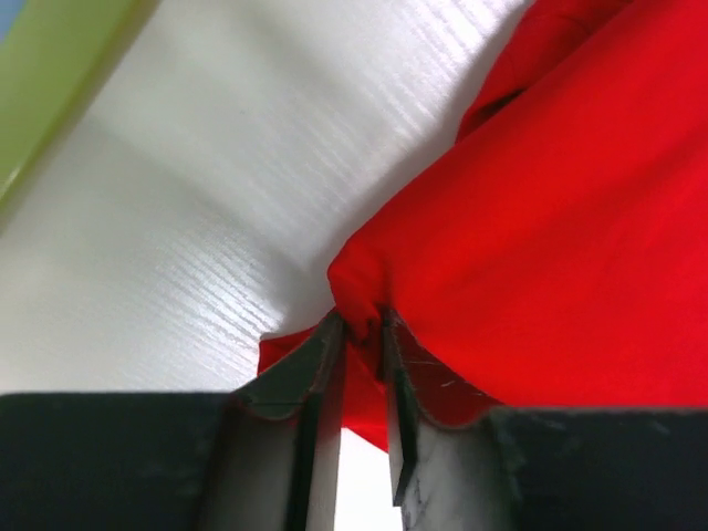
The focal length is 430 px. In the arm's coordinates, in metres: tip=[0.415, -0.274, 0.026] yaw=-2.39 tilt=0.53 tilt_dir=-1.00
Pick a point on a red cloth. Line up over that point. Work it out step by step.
Red cloth: at (539, 259)
Where the gripper would land: (362, 321)
Gap right in the image ≈ 0.058 m
Gap up in the image ≈ 0.022 m
Image right, in the arm's axes = (cos(yaw), sin(yaw)) = (cos(-2.39), sin(-2.39)) = (-0.731, -0.683)
Image up, in the arm's axes = (-sin(yaw), cos(yaw)) = (0.683, -0.731)
Move = gap right * image right + gap up * image up = 0.058 * (-0.731, -0.683) + 0.022 * (0.683, -0.731) = (-0.027, -0.056) m
Goal = tip + move = (0.415, -0.274) + (-0.027, -0.056) = (0.388, -0.330) m
Distance to move = sqrt((-0.027)^2 + (-0.056)^2) = 0.062 m
Lined up already (within 0.02 m)? 0.062 >= 0.02, so no
